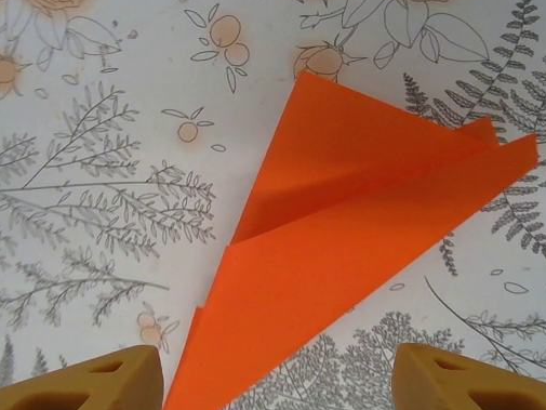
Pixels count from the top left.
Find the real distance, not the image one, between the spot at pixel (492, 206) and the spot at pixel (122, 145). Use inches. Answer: About 5.9 inches
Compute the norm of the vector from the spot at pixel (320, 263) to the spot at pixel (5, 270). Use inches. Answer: About 6.1 inches
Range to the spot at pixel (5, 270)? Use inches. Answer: About 8.1 inches
